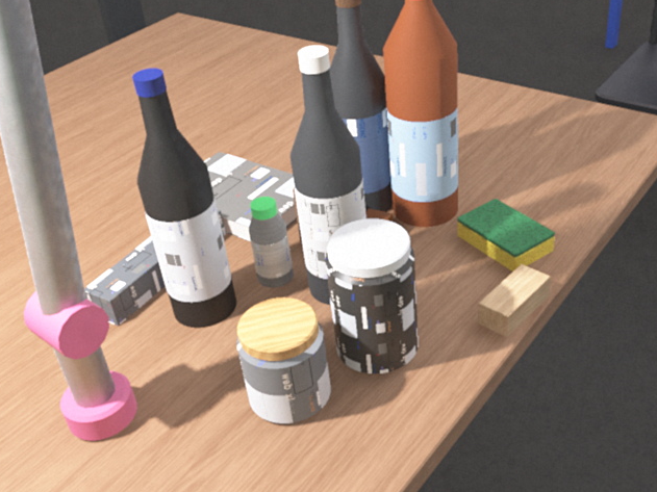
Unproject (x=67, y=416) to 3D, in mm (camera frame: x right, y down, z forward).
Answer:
(-259, 169, 810)

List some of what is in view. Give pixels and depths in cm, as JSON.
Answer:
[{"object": "jar", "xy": [373, 295], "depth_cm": 78.6}, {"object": "bottle", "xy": [362, 98], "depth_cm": 98.8}, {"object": "sponge", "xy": [505, 234], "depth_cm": 98.4}]

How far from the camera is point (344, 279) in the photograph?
31.01 inches

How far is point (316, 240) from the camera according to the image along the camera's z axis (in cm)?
90.4

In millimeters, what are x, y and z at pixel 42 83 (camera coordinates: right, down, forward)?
(-228, -129, 650)

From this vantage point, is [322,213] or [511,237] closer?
[322,213]

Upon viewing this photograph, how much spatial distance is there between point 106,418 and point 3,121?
314 millimetres

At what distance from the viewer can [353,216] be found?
889 mm

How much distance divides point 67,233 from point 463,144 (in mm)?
688

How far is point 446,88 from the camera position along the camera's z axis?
95.5cm

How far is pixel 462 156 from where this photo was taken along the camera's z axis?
3.932 feet

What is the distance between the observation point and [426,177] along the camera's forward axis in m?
1.017

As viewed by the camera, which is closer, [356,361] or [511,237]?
[356,361]

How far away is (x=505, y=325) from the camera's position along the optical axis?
872 mm

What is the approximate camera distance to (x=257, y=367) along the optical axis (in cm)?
76.8

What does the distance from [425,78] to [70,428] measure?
543 mm

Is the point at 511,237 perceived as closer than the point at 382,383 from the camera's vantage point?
No

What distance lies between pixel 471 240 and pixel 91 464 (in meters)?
0.515
